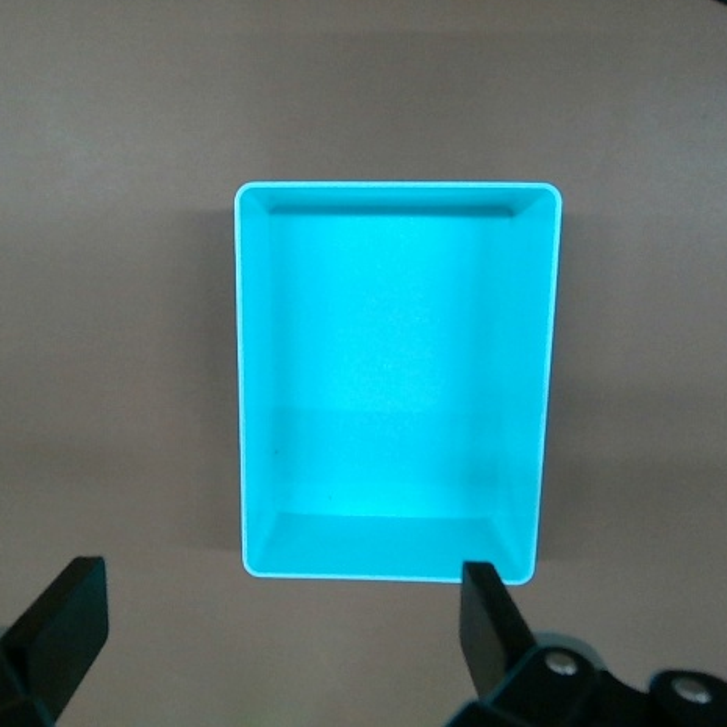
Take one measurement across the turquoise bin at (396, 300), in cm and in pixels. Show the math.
Actual size ≈ 32.2 cm
Edges: (391, 578), (398, 183)
Size in pixels = √((398 − 391)² + (578 − 183)²) = 395 px
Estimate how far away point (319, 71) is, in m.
0.525
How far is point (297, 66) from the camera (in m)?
0.525
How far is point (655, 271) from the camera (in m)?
0.540
